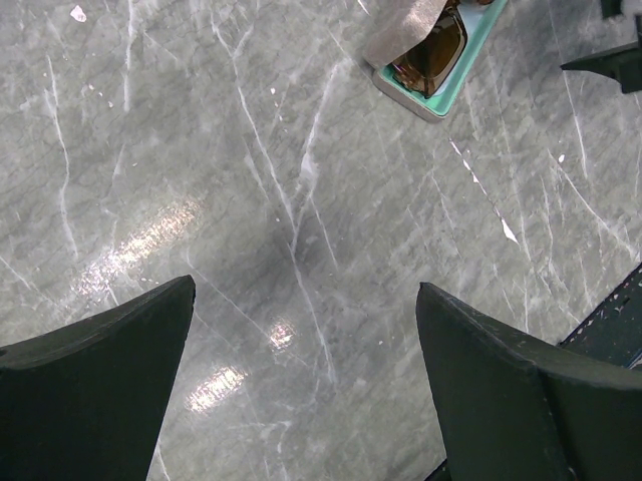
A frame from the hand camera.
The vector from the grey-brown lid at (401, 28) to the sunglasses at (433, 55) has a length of 0.077 m.
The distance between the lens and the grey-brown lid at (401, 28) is 0.234 m.
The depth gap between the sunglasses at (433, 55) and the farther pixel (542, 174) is 0.048 m.
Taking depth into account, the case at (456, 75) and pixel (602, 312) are 0.257 m apart.
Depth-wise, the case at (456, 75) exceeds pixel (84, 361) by 0.232 m.
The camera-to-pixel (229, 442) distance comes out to 0.283 m.
